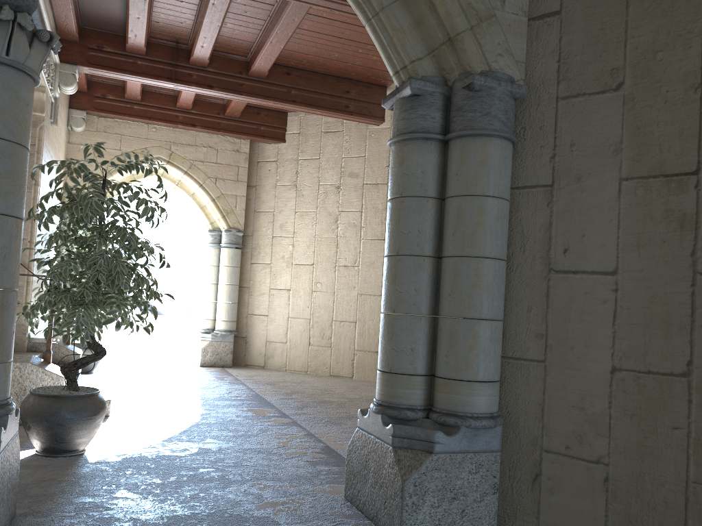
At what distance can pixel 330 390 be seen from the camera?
613cm

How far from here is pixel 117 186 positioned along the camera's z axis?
3112 millimetres

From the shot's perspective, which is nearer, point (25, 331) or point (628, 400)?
point (628, 400)

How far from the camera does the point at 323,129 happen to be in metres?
7.66

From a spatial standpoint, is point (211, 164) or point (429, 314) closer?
point (429, 314)

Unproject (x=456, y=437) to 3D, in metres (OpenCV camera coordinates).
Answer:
(0.39, 0.54, 2.23)

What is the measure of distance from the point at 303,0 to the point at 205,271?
4355 millimetres

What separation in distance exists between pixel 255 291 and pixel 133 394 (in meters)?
2.98

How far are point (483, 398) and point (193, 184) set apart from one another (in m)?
6.14

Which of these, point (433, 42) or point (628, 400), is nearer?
point (628, 400)

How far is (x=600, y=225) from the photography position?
2.22 m

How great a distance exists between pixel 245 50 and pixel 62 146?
2.30 meters

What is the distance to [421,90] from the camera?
2365mm

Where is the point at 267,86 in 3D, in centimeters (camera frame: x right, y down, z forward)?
(-86, -212, 628)

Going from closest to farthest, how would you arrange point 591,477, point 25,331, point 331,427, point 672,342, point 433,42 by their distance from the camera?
point 672,342, point 591,477, point 433,42, point 331,427, point 25,331

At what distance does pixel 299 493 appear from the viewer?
8.85 ft

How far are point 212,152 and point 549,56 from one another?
19.4 ft

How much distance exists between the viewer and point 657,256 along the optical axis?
2085 mm

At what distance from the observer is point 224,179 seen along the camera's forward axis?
7722 mm

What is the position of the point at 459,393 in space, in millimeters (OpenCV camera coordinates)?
(405, 381, 2265)

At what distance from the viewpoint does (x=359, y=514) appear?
247 cm

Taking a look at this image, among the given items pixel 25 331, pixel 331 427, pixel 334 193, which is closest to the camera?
pixel 331 427

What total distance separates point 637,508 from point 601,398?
382 millimetres
